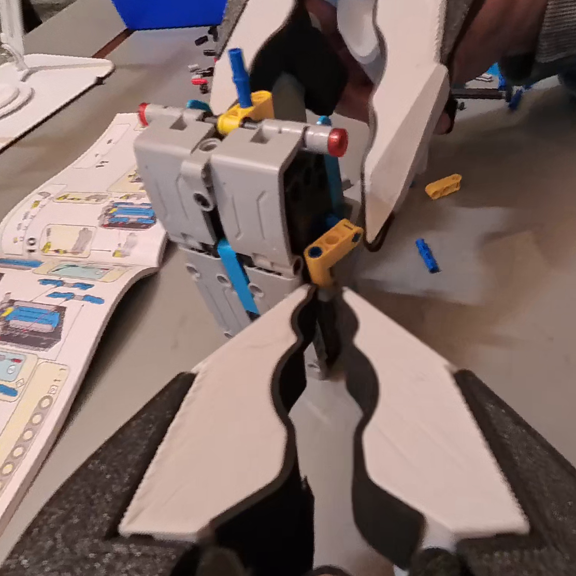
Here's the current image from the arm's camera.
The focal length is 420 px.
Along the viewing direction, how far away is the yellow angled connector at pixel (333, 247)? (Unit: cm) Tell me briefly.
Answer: From the lens, the yellow angled connector at pixel (333, 247) is about 14.3 cm away.
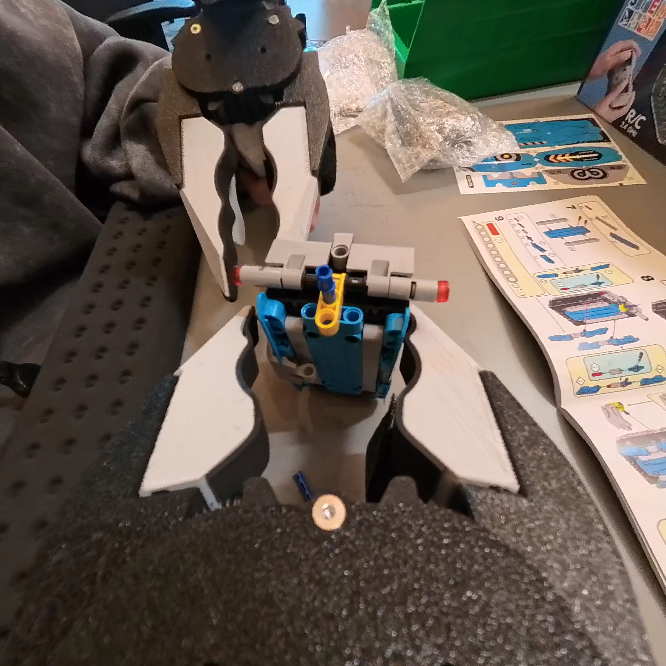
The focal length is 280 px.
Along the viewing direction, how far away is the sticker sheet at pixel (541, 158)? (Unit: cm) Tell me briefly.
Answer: From the lens, the sticker sheet at pixel (541, 158) is about 29.9 cm away.
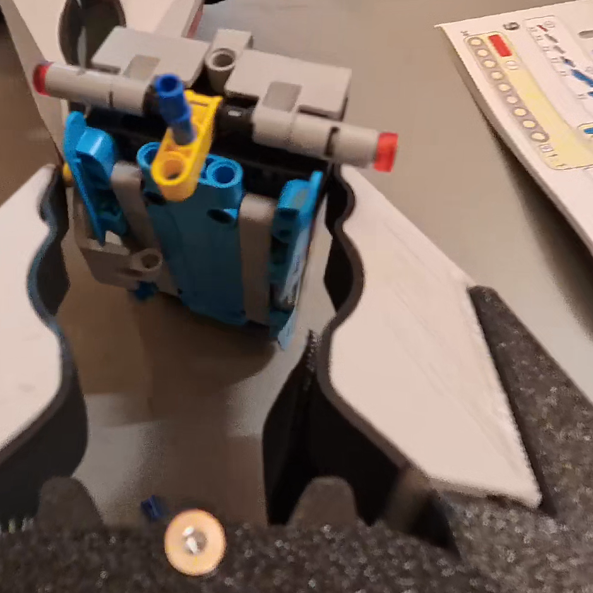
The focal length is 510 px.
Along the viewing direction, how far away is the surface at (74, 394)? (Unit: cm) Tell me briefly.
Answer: From the lens, the surface at (74, 394) is about 7.2 cm away.
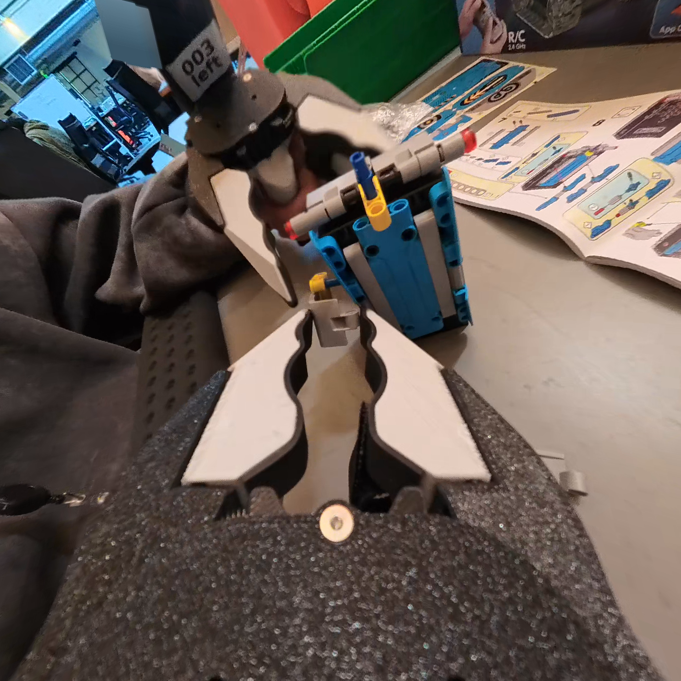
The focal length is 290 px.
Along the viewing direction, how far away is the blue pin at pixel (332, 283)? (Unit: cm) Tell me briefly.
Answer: From the lens, the blue pin at pixel (332, 283) is about 14.6 cm away.
